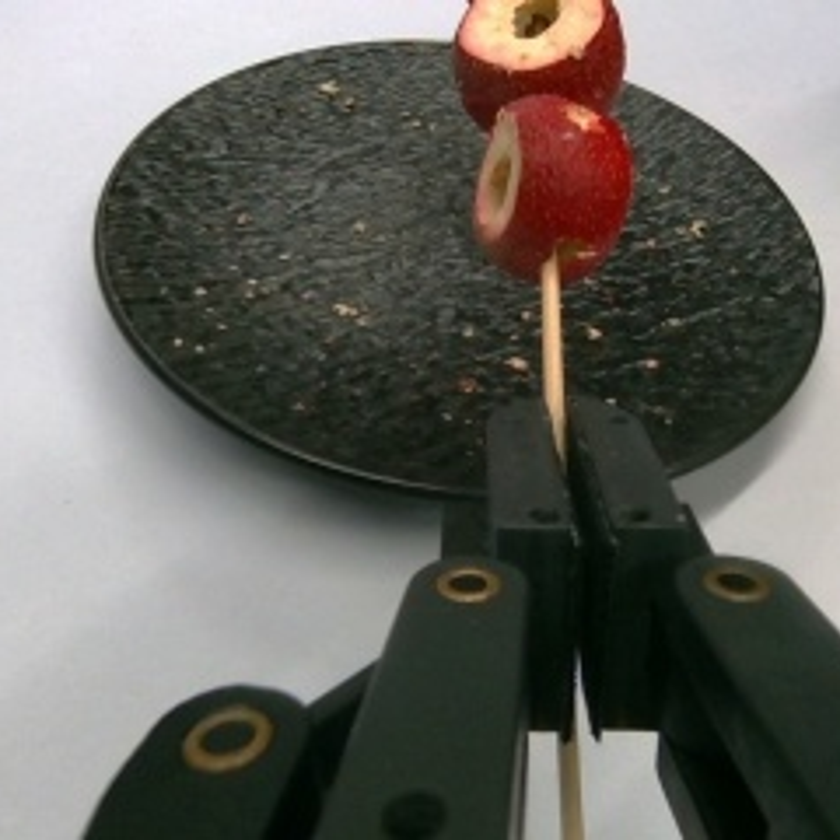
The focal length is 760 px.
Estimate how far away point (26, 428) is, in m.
0.19
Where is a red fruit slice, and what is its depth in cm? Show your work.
Position in the image: (554, 187)
Opposite edges: (528, 279), (577, 108)
Size in the image = sqrt((577 - 528)**2 + (279 - 108)**2) = 178 px
Real size ~ 2.6 cm
Depth = focal length * real size / size in the image = 760 * 2.6 / 178 = 11.1 cm
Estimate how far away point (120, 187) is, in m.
0.21
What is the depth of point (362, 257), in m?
0.23
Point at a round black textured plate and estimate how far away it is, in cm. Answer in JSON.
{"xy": [313, 302], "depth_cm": 20.9}
